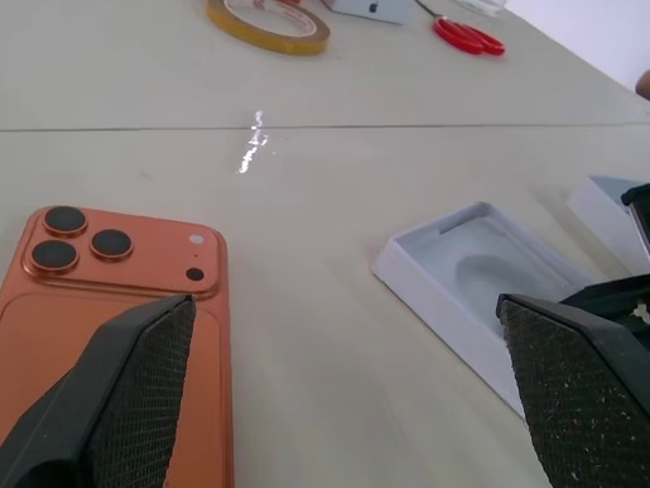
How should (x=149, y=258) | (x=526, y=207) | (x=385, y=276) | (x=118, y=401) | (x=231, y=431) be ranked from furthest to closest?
(x=526, y=207), (x=385, y=276), (x=149, y=258), (x=231, y=431), (x=118, y=401)

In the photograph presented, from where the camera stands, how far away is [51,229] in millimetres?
180

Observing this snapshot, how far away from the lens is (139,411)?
0.233 feet

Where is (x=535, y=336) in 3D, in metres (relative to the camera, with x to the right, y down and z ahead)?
(0.038, 0.017, 0.091)

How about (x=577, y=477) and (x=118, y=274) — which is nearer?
(x=577, y=477)

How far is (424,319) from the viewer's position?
0.228m

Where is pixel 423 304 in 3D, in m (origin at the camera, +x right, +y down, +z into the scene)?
(0.044, 0.027, 0.228)

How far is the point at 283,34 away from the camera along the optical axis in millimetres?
407

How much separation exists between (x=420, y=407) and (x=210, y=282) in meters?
0.094

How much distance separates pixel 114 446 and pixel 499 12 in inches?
33.07

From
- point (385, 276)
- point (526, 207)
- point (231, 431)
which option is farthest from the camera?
point (526, 207)

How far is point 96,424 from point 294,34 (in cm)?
42.8

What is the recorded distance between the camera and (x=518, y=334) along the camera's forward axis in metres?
0.098

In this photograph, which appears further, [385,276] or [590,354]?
[385,276]

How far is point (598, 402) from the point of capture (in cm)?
7.2

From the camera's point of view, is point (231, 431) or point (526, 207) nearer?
point (231, 431)

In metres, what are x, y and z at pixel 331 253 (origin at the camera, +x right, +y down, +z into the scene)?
(0.003, 0.004, 0.244)

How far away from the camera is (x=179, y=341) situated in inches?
3.72

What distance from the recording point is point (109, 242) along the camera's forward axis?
187 millimetres

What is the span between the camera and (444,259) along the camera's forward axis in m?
0.263

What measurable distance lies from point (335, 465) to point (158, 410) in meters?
0.099

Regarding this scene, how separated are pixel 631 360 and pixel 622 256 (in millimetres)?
306

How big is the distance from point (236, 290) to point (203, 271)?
0.056 feet
